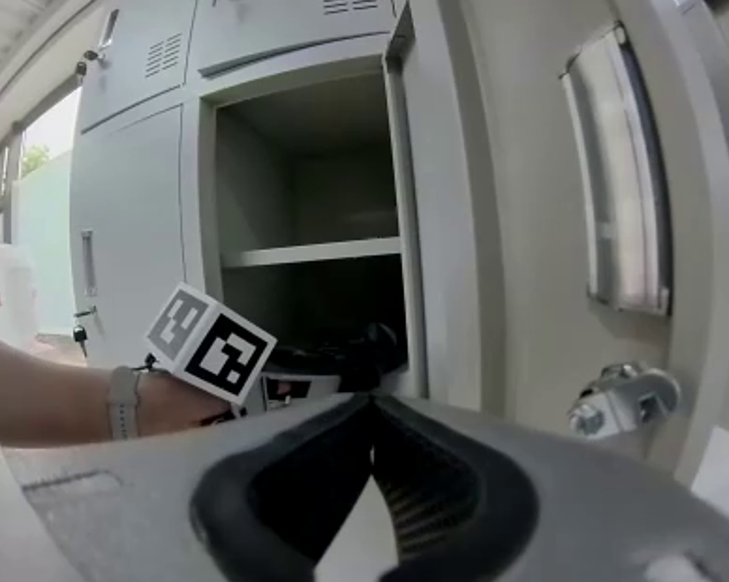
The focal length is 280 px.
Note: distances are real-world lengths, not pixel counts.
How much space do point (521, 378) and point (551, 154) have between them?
115 millimetres

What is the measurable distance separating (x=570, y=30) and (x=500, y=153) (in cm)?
7.2

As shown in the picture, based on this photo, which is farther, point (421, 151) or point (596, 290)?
point (421, 151)

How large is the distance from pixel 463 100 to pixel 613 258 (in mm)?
119

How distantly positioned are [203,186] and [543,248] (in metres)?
0.367

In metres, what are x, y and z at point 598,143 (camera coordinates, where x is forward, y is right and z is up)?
(0.070, 0.077, 0.046)

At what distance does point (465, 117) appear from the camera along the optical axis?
137 millimetres

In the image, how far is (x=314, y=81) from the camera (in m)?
0.287

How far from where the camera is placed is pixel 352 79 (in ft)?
1.072

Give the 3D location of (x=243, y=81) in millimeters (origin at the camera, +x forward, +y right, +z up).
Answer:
(279, -152, 256)

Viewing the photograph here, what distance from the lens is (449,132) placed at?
0.502ft

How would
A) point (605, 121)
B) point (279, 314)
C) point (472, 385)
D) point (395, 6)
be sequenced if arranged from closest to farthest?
point (605, 121), point (472, 385), point (395, 6), point (279, 314)

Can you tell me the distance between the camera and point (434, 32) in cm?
13.9

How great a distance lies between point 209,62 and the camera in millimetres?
269

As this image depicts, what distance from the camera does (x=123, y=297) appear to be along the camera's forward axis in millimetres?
354

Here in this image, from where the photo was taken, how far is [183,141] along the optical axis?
302 mm

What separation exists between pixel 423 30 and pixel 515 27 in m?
0.092

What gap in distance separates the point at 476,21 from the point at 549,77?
0.261 ft

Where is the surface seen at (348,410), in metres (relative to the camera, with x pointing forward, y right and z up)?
(0.097, -0.006, -0.042)

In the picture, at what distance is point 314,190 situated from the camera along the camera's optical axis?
2.276 feet

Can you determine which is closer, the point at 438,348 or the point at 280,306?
the point at 438,348

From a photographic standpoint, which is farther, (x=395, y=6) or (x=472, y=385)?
(x=395, y=6)

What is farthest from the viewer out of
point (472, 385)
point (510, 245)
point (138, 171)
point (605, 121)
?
point (138, 171)
